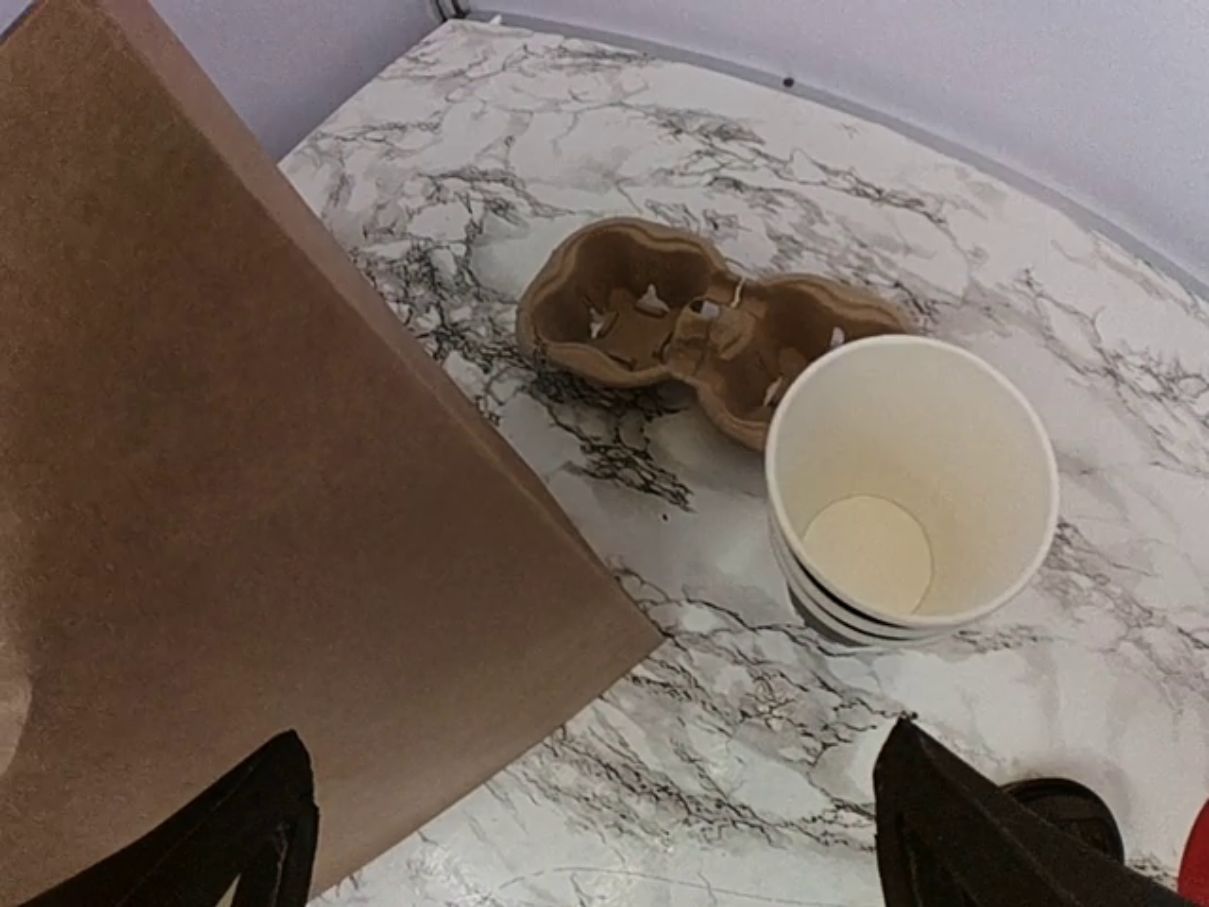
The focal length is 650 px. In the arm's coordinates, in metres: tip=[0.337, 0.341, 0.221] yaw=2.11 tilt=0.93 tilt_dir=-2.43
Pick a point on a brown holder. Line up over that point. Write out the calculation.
Brown holder: pixel (635, 303)
Where the gripper would land: (695, 755)
Gap right in the picture ≈ -0.017 m
Gap up in the picture ≈ 0.252 m
Picture right, in the arm's axes = (cos(yaw), sin(yaw)) = (cos(2.11), sin(2.11)) = (-0.513, 0.858)
Picture up, in the arm's axes = (-sin(yaw), cos(yaw)) = (-0.858, -0.513)
Move = gap right × picture right + gap up × picture up = -0.017 × (-0.513, 0.858) + 0.252 × (-0.858, -0.513) = (-0.207, -0.144) m
New position = tip + move = (0.337, 0.341) + (-0.207, -0.144) = (0.130, 0.197) m
Distance to move = √((-0.207)² + (-0.144)²) = 0.252 m
Lined up to begin with (within 0.02 m)? 0.252 ≥ 0.02, so no
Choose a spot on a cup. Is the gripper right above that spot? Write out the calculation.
Cup: pixel (913, 471)
Where the gripper would land: (695, 755)
Gap right in the picture ≈ 0.098 m
Gap up in the picture ≈ 0.098 m
Picture right, in the arm's axes = (cos(yaw), sin(yaw)) = (cos(2.11), sin(2.11)) = (-0.513, 0.858)
Picture up, in the arm's axes = (-sin(yaw), cos(yaw)) = (-0.858, -0.513)
Move = gap right × picture right + gap up × picture up = 0.098 × (-0.513, 0.858) + 0.098 × (-0.858, -0.513) = (-0.134, 0.034) m
New position = tip + move = (0.337, 0.341) + (-0.134, 0.034) = (0.203, 0.375) m
Distance to move = √((-0.134)² + 0.034²) = 0.138 m
Lined up (within 0.02 m)? 0.138 ≥ 0.02, so no
